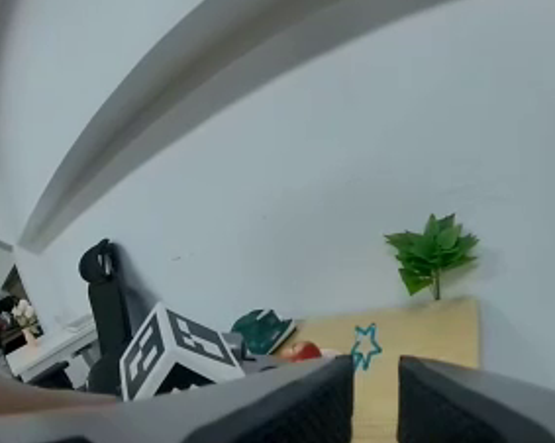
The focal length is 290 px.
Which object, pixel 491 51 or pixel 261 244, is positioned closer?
pixel 491 51

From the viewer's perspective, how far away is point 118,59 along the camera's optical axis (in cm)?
74.6

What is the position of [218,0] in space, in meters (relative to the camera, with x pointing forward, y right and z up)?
(0.549, -0.148, 0.448)

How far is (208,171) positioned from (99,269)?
79.6 cm

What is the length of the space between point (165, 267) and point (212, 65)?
0.75 meters

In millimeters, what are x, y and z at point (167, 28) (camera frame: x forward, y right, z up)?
(610, -267, 419)

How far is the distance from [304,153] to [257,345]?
1.551ft

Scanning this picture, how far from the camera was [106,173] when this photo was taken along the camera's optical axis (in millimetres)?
1272

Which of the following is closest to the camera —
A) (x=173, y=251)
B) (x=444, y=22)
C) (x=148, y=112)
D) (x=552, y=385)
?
(x=444, y=22)

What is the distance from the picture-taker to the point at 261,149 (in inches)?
29.37

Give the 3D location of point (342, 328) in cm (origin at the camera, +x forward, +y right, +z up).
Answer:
(68.2, 14.6, -25.9)

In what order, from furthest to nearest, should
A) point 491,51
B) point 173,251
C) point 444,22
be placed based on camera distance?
point 173,251 > point 444,22 > point 491,51

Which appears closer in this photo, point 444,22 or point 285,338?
point 444,22

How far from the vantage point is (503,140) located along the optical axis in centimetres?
42.2

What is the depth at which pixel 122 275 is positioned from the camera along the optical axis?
4.734 feet

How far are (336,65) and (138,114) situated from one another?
29.79 inches

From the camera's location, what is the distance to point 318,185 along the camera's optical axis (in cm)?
67.9

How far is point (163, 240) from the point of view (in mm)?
1122

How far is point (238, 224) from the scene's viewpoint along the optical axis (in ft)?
2.84

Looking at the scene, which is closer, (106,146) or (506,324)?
(506,324)

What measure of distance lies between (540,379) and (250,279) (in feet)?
2.75

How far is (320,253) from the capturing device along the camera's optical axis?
730 millimetres

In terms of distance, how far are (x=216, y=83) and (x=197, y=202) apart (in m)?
0.36
